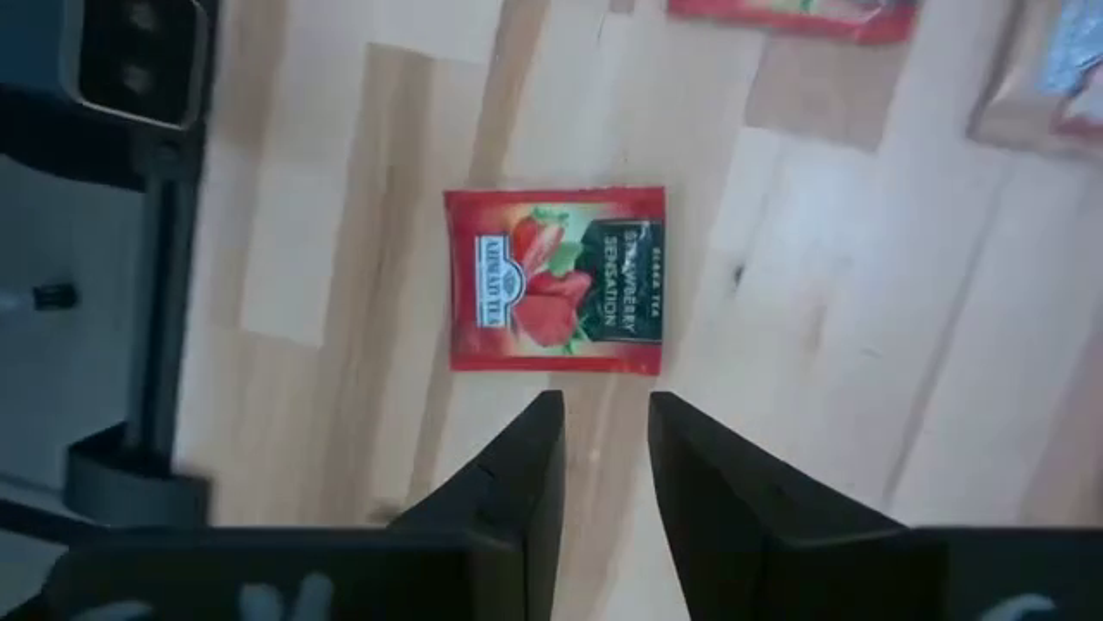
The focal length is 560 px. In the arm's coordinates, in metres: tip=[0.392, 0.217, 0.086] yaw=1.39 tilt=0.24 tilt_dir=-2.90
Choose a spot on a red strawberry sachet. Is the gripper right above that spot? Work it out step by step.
Red strawberry sachet: pixel (557, 282)
Going straight down, the gripper lands at: (608, 330)
Offset right in the picture ≈ -0.017 m
Offset up in the picture ≈ 0.017 m
Picture right, in the arm's axes = (cos(yaw), sin(yaw)) = (cos(1.39), sin(1.39)) = (0.180, 0.984)
Picture up, in the arm's axes = (-sin(yaw), cos(yaw)) = (-0.984, 0.180)
Move = offset right · picture right + offset up · picture up = -0.017 · (0.180, 0.984) + 0.017 · (-0.984, 0.180) = (-0.020, -0.014) m
Target = tip + move = (0.392, 0.217) + (-0.020, -0.014) = (0.372, 0.203) m
Distance to move = √((-0.020)² + (-0.014)²) = 0.024 m
Lined up (within 0.02 m)? 0.024 ≥ 0.02, so no
